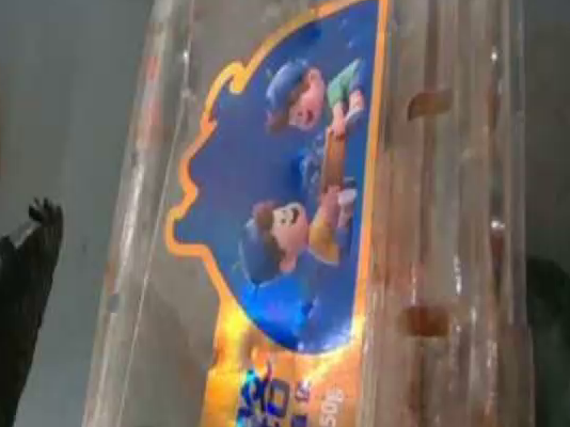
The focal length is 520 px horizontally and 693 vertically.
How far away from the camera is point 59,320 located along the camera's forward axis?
19.6 cm

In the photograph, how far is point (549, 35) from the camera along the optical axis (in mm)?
139

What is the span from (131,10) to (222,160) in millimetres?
117

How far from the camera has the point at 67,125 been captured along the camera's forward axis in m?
0.23

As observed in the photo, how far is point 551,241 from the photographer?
5.00 inches

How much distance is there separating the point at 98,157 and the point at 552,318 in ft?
0.55

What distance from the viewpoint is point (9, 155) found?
0.802 ft

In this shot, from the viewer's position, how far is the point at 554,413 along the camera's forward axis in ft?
0.33

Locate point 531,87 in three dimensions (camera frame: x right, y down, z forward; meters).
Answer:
(0.058, -0.023, 0.138)

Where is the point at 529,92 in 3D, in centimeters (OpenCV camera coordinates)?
(5.8, -2.2, 13.8)

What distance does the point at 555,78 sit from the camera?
13.6cm

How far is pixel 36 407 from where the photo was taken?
190mm

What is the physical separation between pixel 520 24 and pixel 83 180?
0.16m

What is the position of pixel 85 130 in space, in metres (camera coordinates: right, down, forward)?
(-0.087, -0.027, 0.218)

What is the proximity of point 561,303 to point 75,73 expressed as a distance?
20.5 centimetres

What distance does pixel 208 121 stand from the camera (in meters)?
0.14
